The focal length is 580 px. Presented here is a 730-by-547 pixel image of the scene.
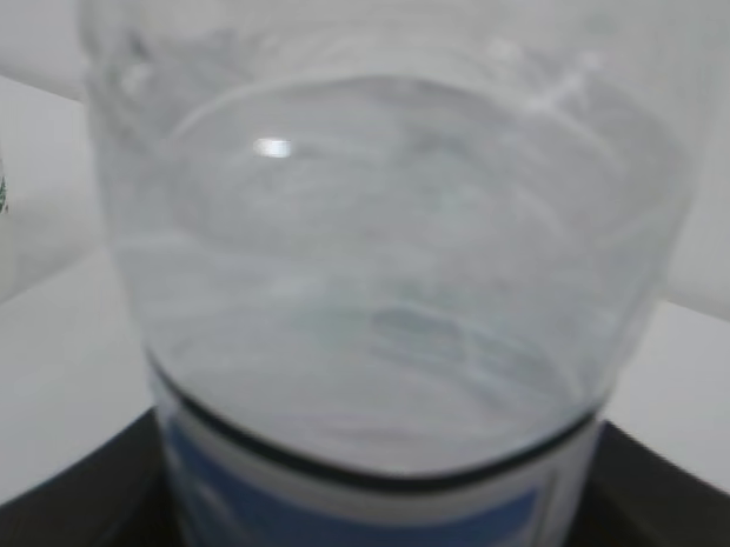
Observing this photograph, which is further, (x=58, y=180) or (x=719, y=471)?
(x=58, y=180)

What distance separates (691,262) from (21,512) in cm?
37.7

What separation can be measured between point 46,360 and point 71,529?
0.829ft

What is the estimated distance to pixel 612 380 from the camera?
30.2cm

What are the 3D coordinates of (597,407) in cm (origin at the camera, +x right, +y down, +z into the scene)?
(11.4, 6.6, 28.8)

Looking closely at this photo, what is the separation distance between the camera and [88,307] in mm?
316

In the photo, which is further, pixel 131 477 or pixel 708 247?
pixel 708 247

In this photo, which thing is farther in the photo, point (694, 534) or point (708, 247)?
point (708, 247)

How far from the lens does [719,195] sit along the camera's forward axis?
1.079 ft

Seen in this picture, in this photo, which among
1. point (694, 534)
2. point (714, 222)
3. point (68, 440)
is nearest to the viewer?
point (694, 534)

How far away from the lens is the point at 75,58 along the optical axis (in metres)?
0.51

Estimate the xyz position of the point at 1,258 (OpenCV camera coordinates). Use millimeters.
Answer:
(-187, -8, 301)

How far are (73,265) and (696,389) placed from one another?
13.81 inches

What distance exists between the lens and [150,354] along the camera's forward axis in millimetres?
290

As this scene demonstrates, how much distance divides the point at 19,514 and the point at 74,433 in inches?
8.28

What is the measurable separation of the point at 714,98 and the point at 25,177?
0.45m

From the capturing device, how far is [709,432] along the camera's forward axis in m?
0.28

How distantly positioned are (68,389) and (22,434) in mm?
27

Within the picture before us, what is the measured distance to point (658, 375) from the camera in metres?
0.31

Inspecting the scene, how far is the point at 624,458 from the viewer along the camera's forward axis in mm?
78

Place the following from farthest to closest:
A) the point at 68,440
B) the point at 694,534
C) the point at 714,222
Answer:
the point at 714,222 → the point at 68,440 → the point at 694,534

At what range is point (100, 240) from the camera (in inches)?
14.44

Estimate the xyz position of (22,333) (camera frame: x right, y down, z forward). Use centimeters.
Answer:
(-17.3, 3.0, 29.7)
